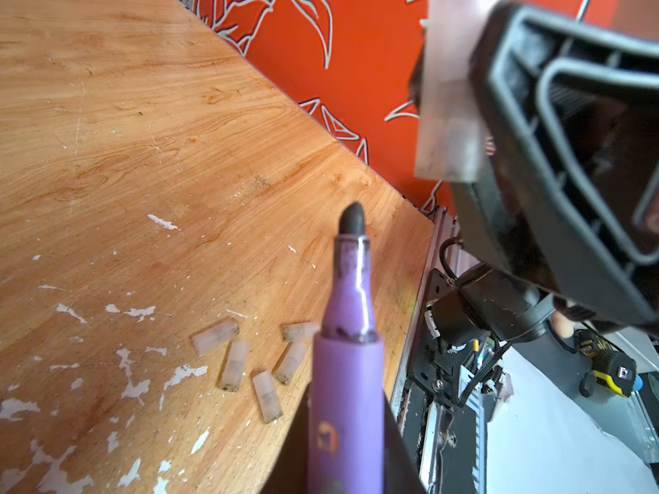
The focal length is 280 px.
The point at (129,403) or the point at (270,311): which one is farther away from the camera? point at (270,311)
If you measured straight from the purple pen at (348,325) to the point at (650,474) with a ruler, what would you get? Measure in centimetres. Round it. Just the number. 75
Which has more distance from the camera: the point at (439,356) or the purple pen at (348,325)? point at (439,356)
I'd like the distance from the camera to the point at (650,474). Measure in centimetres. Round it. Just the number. 45
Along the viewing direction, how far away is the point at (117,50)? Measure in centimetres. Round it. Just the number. 39
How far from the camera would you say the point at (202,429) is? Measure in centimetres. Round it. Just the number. 21
